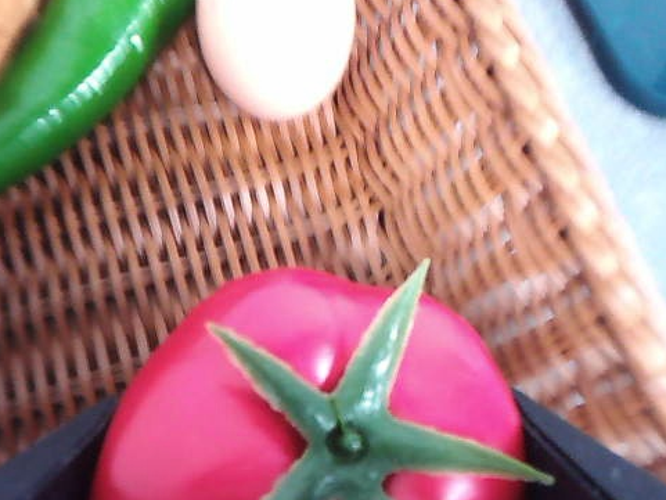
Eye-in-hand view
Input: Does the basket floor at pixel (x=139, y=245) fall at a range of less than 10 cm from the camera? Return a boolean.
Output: false
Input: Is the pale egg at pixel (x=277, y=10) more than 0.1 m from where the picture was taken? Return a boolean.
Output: true
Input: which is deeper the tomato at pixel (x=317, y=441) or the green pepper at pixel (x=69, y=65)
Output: green pepper
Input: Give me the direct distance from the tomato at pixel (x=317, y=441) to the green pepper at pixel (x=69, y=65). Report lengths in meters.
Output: 0.124
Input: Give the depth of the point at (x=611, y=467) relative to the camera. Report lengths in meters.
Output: 0.091
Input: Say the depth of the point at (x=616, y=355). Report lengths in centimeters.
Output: 13.6
